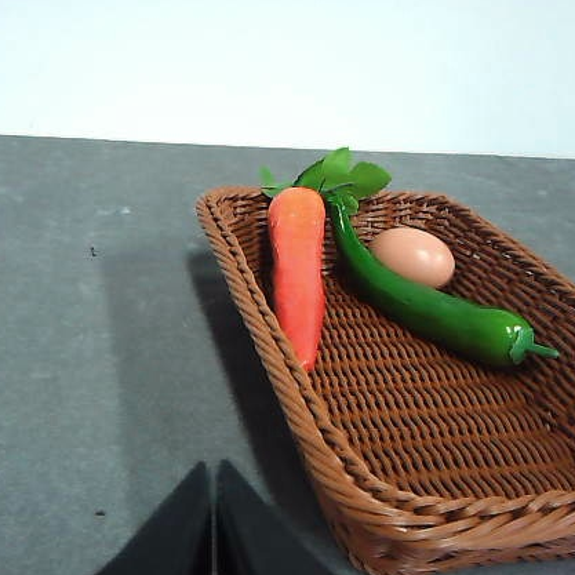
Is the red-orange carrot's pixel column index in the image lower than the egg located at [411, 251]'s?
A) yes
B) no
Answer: A) yes
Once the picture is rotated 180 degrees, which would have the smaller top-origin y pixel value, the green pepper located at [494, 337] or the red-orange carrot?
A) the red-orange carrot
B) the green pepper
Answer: B) the green pepper
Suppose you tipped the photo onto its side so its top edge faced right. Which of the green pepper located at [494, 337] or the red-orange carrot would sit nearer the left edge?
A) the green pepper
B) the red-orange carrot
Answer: A) the green pepper
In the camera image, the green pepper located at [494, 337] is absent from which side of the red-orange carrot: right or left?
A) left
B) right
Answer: A) left
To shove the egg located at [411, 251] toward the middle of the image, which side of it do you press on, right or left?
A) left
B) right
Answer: B) right
